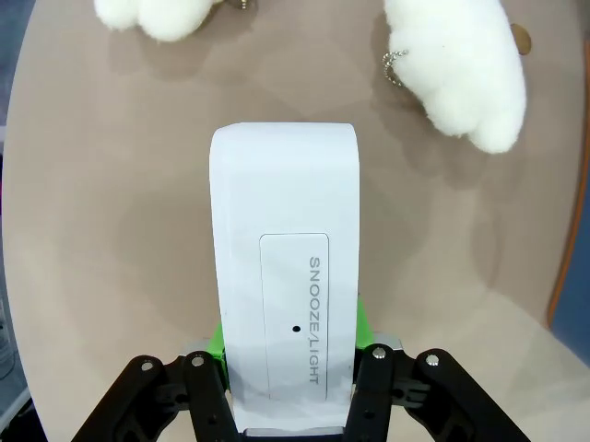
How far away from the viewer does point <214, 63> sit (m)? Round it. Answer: 0.16 metres
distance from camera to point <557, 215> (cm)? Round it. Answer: 18 centimetres
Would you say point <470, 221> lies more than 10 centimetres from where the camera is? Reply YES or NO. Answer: YES
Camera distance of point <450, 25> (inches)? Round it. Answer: 5 inches
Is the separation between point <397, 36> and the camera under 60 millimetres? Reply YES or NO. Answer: NO
